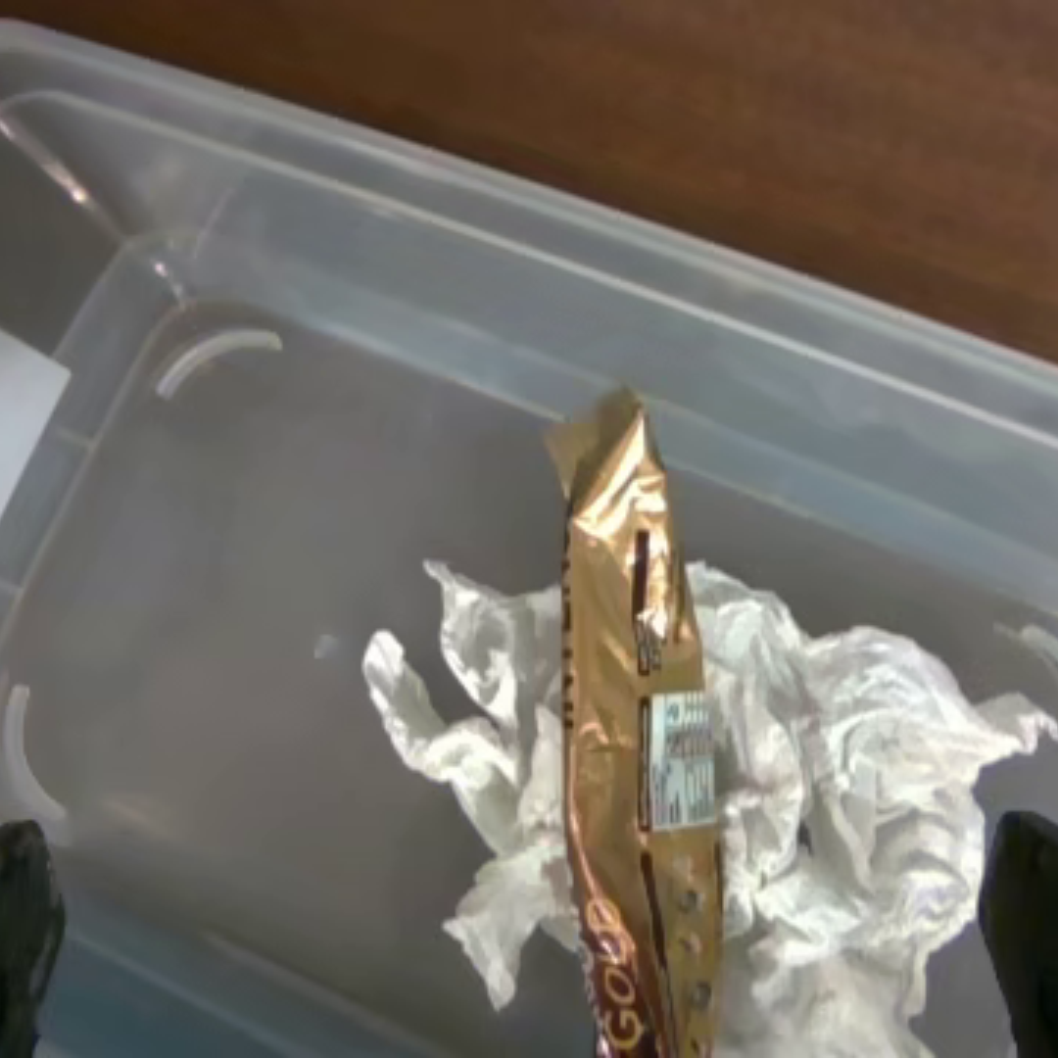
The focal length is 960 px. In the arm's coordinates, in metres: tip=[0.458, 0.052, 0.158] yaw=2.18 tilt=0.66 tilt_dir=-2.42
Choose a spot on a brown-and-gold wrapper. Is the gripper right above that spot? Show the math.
Brown-and-gold wrapper: at (639, 724)
Going straight down, the gripper lands at: (569, 792)
Offset right in the picture: about 0.015 m
Offset up in the picture: about 0.014 m
Picture right, in the arm's axes = (cos(yaw), sin(yaw)) = (cos(2.18), sin(2.18)) = (-0.572, 0.820)
Picture up, in the arm's axes = (-sin(yaw), cos(yaw)) = (-0.820, -0.572)
Move = offset right * picture right + offset up * picture up = 0.015 * (-0.572, 0.820) + 0.014 * (-0.820, -0.572) = (-0.020, 0.004) m
Goal = tip + move = (0.458, 0.052) + (-0.020, 0.004) = (0.438, 0.056) m
Distance to move = sqrt((-0.020)^2 + 0.004^2) = 0.02040 m
Lined up (within 0.02 m)? 0.02040 >= 0.02, so no
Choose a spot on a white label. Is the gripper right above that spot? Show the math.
White label: at (680, 777)
Going straight down, the gripper lands at: (569, 792)
Offset right in the picture: about 0.025 m
Offset up in the picture: about 0.002 m
Picture right, in the arm's axes = (cos(yaw), sin(yaw)) = (cos(2.18), sin(2.18)) = (-0.572, 0.820)
Picture up, in the arm's axes = (-sin(yaw), cos(yaw)) = (-0.820, -0.572)
Move = offset right * picture right + offset up * picture up = 0.025 * (-0.572, 0.820) + 0.002 * (-0.820, -0.572) = (-0.016, 0.019) m
Goal = tip + move = (0.458, 0.052) + (-0.016, 0.019) = (0.442, 0.071) m
Distance to move = sqrt((-0.016)^2 + 0.019^2) = 0.025 m
Lined up (within 0.02 m)? 0.025 >= 0.02, so no
